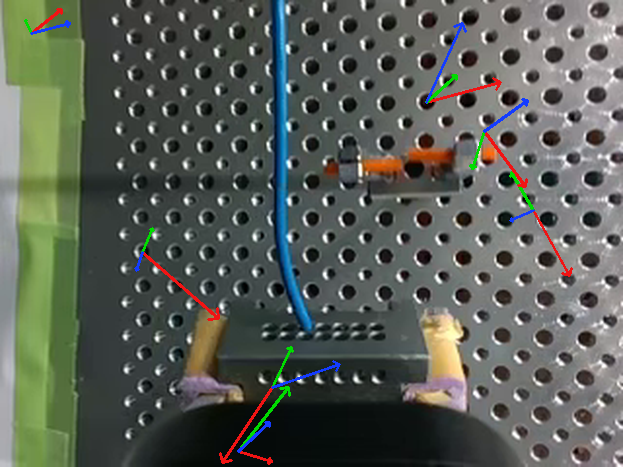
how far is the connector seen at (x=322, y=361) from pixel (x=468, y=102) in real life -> 22.3 centimeters
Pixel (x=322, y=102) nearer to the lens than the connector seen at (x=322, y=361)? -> nope
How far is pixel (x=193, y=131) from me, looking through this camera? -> 32.8 centimeters
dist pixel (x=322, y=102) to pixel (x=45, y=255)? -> 18.9 centimeters
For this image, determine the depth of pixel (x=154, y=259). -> 33.8 centimeters
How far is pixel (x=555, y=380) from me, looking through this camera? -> 29.6 centimeters
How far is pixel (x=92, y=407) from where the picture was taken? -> 35.4 centimeters
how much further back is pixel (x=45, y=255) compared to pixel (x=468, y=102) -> 4.8 centimeters
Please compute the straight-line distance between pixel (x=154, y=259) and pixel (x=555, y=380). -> 22.6 centimeters
